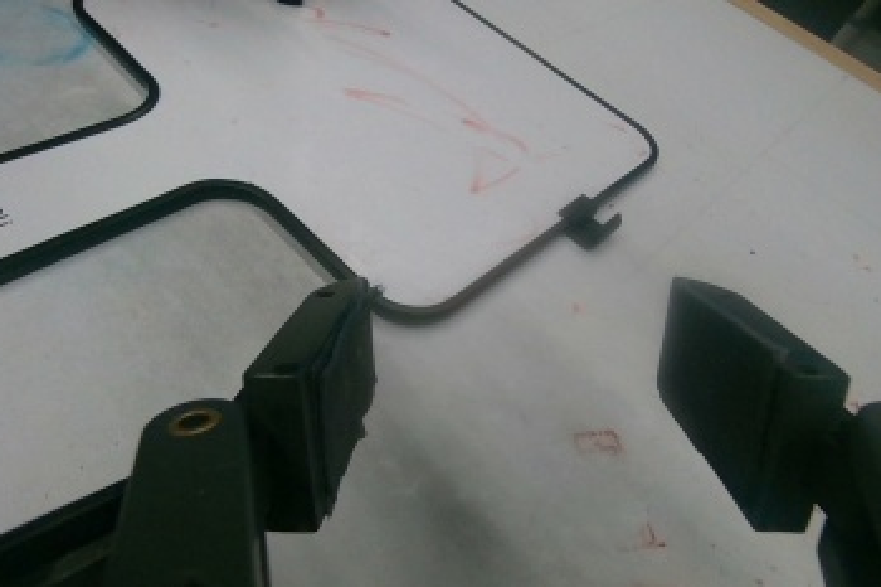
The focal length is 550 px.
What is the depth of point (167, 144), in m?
0.177
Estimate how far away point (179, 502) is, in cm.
5.7
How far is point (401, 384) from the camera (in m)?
0.150
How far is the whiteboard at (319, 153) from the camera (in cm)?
19.8
